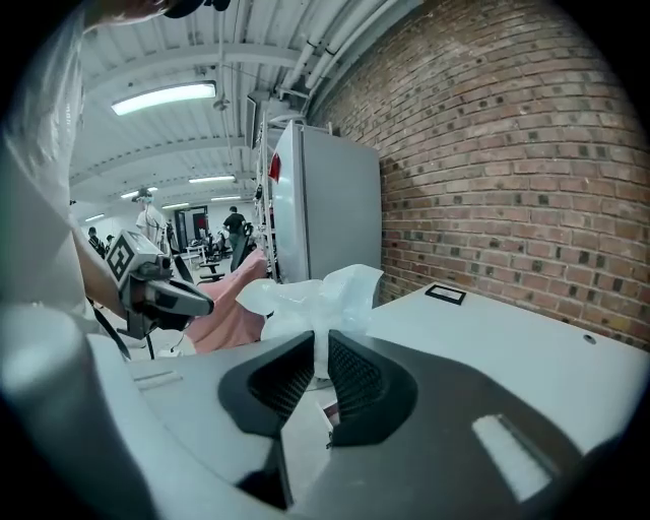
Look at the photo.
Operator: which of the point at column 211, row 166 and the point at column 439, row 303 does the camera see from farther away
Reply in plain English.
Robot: Seen from the camera, of the point at column 211, row 166 and the point at column 439, row 303 the further one is the point at column 211, row 166.
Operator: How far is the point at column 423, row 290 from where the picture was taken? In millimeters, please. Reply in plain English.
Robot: The point at column 423, row 290 lies at roughly 610 mm from the camera.
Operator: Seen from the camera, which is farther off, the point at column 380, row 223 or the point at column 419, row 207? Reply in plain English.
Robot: From the camera's viewpoint, the farther of the point at column 380, row 223 and the point at column 419, row 207 is the point at column 380, row 223.
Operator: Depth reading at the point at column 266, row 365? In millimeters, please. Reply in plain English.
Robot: The point at column 266, row 365 appears at a camera distance of 62 mm.
